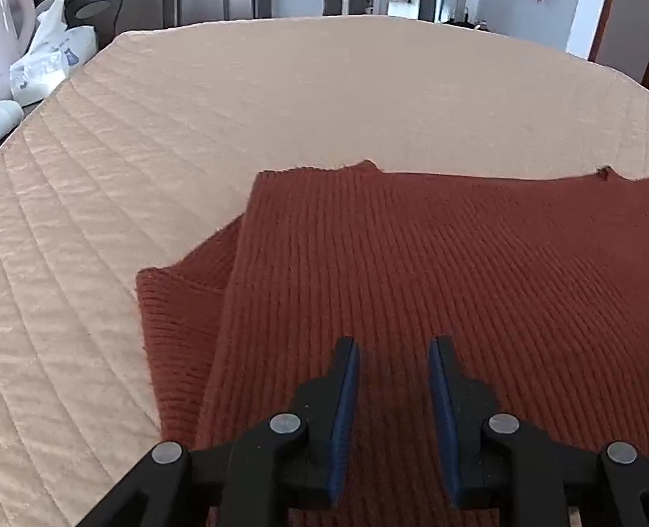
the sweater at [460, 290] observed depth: 16 centimetres
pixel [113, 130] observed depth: 30 centimetres
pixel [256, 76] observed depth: 37 centimetres
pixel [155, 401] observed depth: 14 centimetres
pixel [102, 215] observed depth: 22 centimetres
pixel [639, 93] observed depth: 42 centimetres
